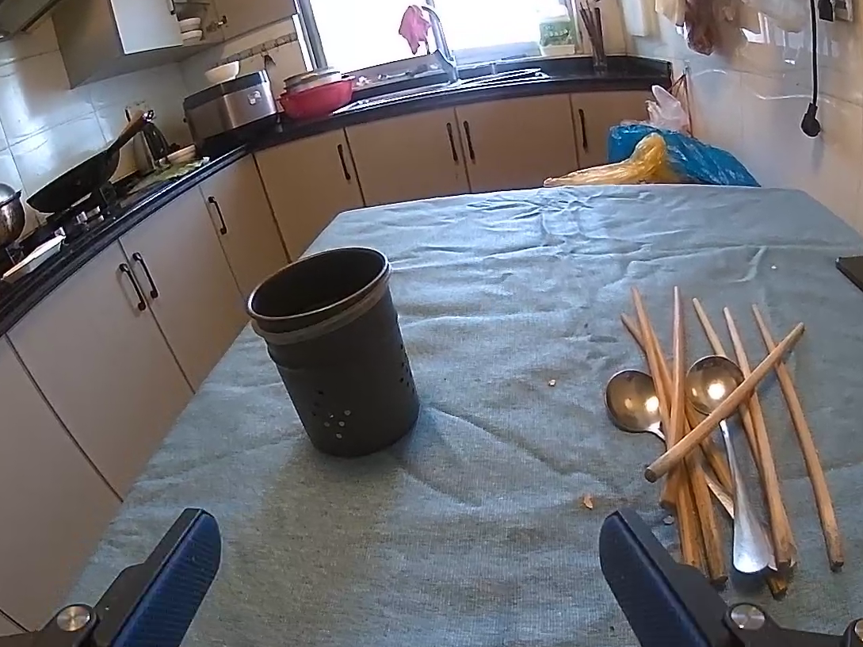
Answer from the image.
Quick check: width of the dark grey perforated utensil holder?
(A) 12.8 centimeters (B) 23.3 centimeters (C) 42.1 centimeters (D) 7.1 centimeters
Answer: (D) 7.1 centimeters
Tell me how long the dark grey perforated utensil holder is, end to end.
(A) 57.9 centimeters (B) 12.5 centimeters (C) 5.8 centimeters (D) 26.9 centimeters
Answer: (B) 12.5 centimeters
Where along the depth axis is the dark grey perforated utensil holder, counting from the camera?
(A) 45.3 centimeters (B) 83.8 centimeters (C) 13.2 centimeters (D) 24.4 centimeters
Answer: (D) 24.4 centimeters
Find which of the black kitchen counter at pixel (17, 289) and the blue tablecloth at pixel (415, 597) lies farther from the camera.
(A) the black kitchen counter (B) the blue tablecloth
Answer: (A) the black kitchen counter
